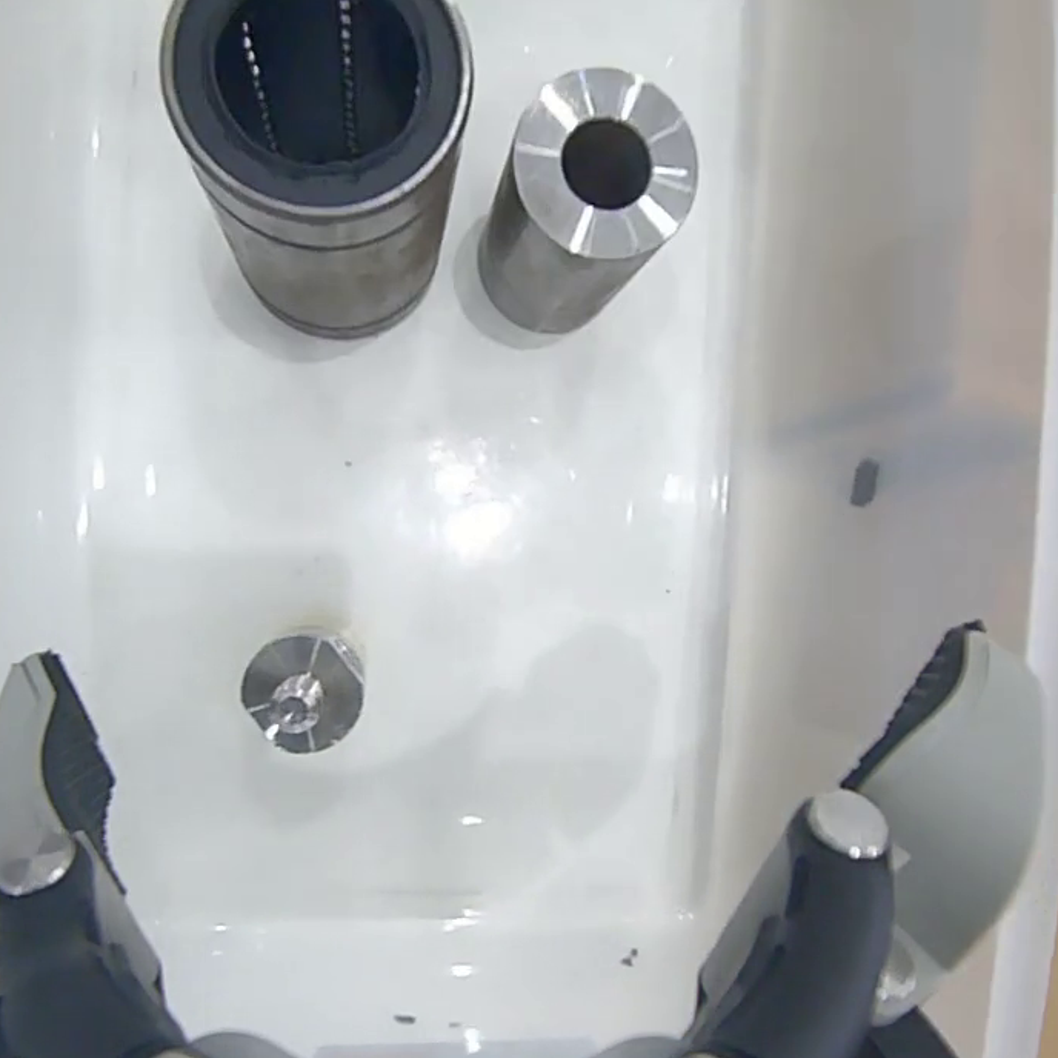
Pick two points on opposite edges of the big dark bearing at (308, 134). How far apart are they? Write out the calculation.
True size ≈ 5.0 cm
Opposite edges: (202, 184), (471, 59)
Size in the image = sqrt((471 - 202)^2 + (184 - 59)^2) = 297 px
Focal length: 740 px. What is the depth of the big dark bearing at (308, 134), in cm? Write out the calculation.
Depth = focal length * true size / size in the image = 740 * 5.0 / 297 = 12.5 cm
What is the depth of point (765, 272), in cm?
19.7
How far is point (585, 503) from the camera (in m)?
0.201
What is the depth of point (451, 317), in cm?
19.3
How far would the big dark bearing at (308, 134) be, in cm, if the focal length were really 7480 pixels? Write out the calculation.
Depth = focal length * true size / size in the image = 7480 * 5.0 / 297 = 125.9 cm
